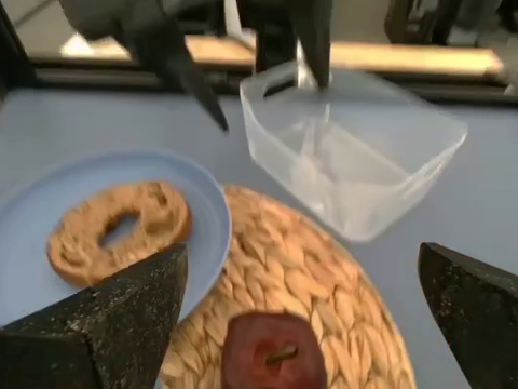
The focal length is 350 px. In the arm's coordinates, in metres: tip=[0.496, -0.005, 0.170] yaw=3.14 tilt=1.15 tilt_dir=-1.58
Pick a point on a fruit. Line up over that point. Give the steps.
Fruit: pixel (269, 351)
Spot straight below the gripper: (287, 363)
Error right in the image: about -0.009 m
Error up in the image: about 0.006 m
Image right, in the arm's axes = (cos(yaw), sin(yaw)) = (cos(3.14), sin(3.14)) = (-1.000, 0.002)
Image up, in the arm's axes = (-sin(yaw), cos(yaw)) = (-0.002, -1.000)
Move = error right * image right + error up * image up = -0.009 * (-1.000, 0.002) + 0.006 * (-0.002, -1.000) = (0.009, -0.006) m
Goal = tip + move = (0.496, -0.005) + (0.009, -0.006) = (0.505, -0.011) m
Distance to move = sqrt(0.009^2 + (-0.006)^2) = 0.011 m
Lined up before moving (within 0.02 m)? 0.011 < 0.02, so yes
